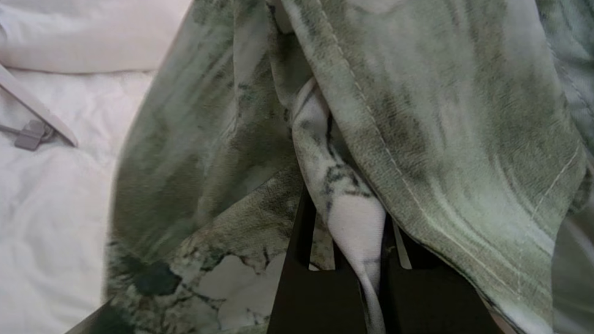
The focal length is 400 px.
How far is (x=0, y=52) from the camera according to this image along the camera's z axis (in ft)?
2.223

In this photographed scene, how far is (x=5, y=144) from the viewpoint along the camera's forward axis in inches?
23.82

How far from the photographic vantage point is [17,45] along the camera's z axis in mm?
684

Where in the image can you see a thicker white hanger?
[3,82]

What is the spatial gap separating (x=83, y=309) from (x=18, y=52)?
49.2cm

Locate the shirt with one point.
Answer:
(443, 95)

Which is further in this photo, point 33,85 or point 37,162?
point 33,85

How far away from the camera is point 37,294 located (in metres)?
0.447

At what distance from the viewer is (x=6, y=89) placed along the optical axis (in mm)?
639

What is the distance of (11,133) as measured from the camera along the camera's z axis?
2.056 ft

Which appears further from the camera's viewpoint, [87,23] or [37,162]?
[87,23]

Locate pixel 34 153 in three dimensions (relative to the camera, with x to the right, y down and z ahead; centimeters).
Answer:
(-39.6, -2.0, 60.9)

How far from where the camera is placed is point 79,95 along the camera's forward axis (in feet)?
2.444

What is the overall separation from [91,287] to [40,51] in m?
0.470

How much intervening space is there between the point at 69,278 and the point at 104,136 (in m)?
0.289

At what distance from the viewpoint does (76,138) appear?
2.146 feet

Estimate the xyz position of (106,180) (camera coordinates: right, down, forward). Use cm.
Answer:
(-28.9, 2.1, 60.9)

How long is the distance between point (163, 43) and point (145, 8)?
8.4 centimetres

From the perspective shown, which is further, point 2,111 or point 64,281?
point 2,111

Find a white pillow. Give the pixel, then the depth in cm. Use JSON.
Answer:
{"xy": [76, 10], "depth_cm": 72.2}
